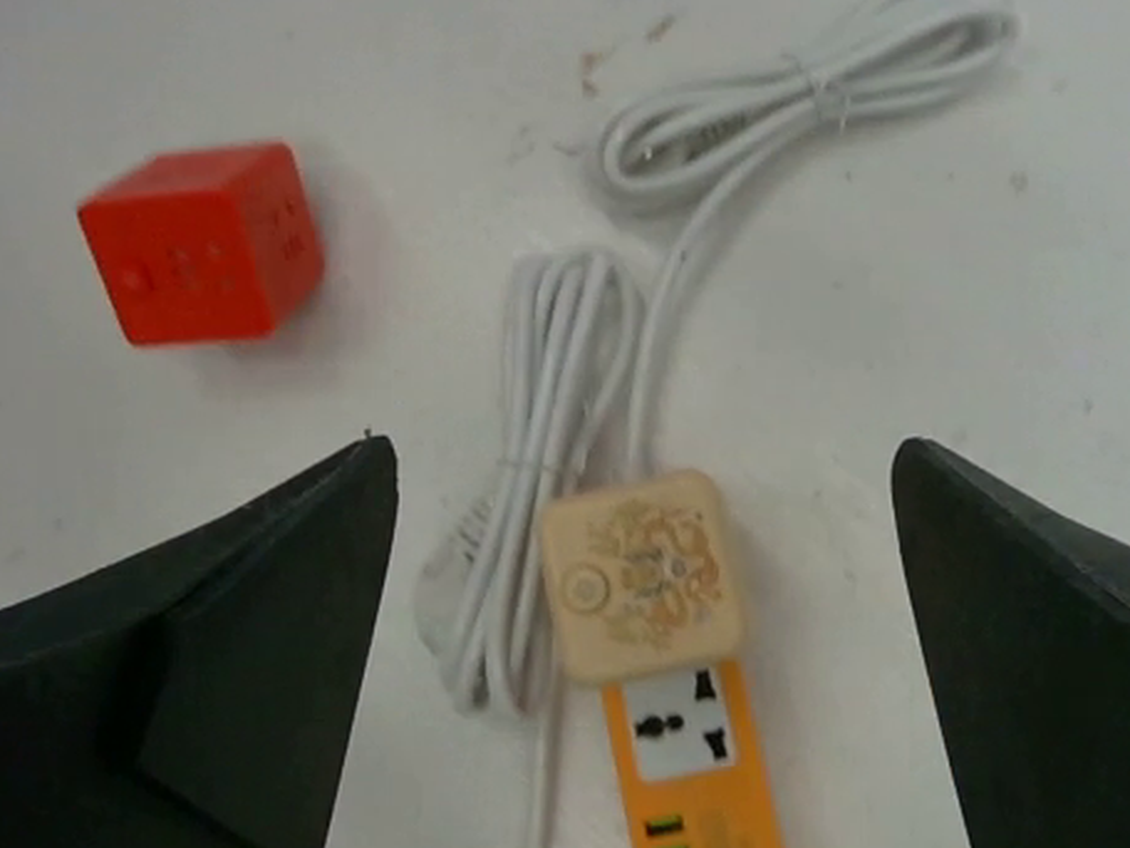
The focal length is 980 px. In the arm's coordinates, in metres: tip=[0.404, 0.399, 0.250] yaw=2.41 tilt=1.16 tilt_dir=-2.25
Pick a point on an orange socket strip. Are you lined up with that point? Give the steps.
Orange socket strip: pixel (685, 737)
Going straight down, the gripper lands at: (698, 539)
Gap right in the image ≈ -0.008 m
Gap up in the image ≈ -0.061 m
Image right, in the arm's axes = (cos(yaw), sin(yaw)) = (cos(2.41), sin(2.41)) = (-0.744, 0.668)
Image up, in the arm's axes = (-sin(yaw), cos(yaw)) = (-0.668, -0.744)
Move = gap right × image right + gap up × image up = -0.008 × (-0.744, 0.668) + (-0.061) × (-0.668, -0.744) = (0.047, 0.040) m
Target = tip + move = (0.404, 0.399) + (0.047, 0.040) = (0.451, 0.439) m
Distance to move = √(0.047² + 0.040²) = 0.062 m
Lined up (within 0.02 m)? 0.062 ≥ 0.02, so no
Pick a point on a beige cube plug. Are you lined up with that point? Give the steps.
Beige cube plug: pixel (640, 566)
Going straight down, the gripper lands at: (698, 539)
Gap right in the image ≈ -0.017 m
Gap up in the image ≈ -0.008 m
Image right, in the arm's axes = (cos(yaw), sin(yaw)) = (cos(2.41), sin(2.41)) = (-0.744, 0.668)
Image up, in the arm's axes = (-sin(yaw), cos(yaw)) = (-0.668, -0.744)
Move = gap right × image right + gap up × image up = -0.017 × (-0.744, 0.668) + (-0.008) × (-0.668, -0.744) = (0.018, -0.005) m
Target = tip + move = (0.404, 0.399) + (0.018, -0.005) = (0.422, 0.394) m
Distance to move = √(0.018² + (-0.005)²) = 0.019 m
Lined up (within 0.02 m)? 0.019 < 0.02, so yes
